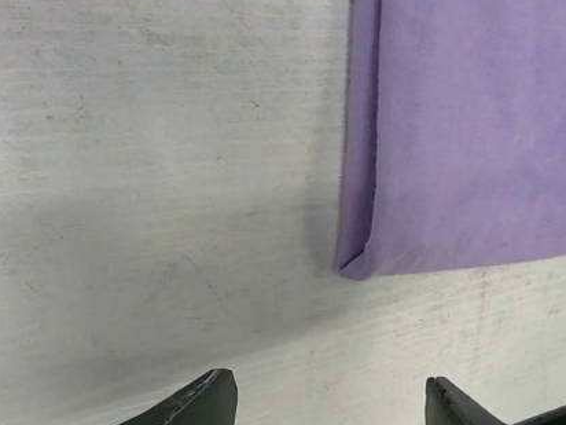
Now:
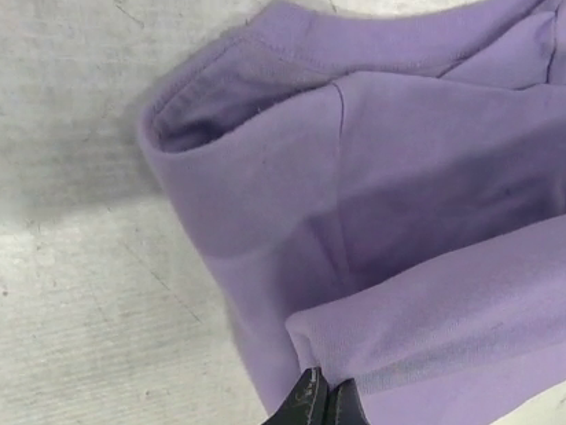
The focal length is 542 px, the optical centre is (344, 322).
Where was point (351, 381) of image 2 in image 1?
on the gripper
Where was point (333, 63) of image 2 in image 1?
out of view
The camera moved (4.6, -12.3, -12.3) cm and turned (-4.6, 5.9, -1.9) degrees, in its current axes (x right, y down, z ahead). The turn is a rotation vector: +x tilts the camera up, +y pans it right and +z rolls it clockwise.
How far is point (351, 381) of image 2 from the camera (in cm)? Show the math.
In image 1: it moves with the camera, so can't triangulate
Depth by eye ≈ 13.5 cm
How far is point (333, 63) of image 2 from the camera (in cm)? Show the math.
In image 1: out of view, so can't triangulate
Depth by eye ≈ 19.0 cm
